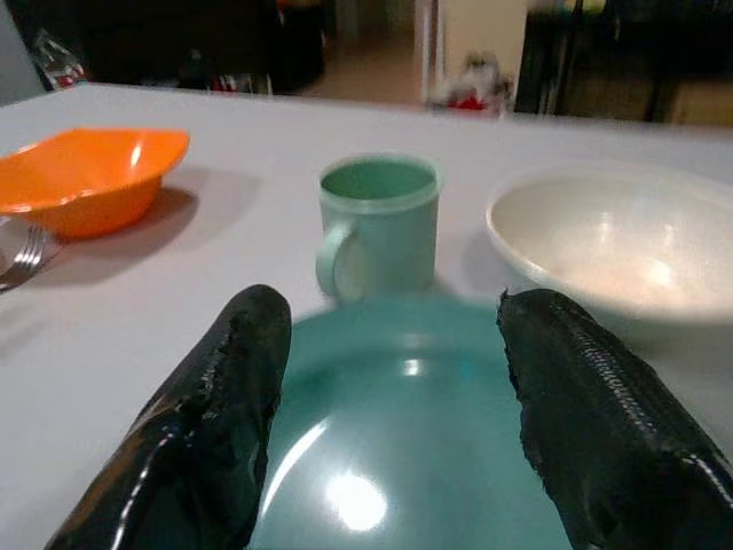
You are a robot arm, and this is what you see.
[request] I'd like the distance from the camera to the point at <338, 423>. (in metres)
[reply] about 0.226 m
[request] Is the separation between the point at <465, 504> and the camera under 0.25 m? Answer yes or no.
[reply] yes
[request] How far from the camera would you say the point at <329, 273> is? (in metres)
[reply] about 0.260 m
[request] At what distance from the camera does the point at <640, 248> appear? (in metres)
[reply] about 0.302 m
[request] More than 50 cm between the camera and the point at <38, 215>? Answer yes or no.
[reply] no
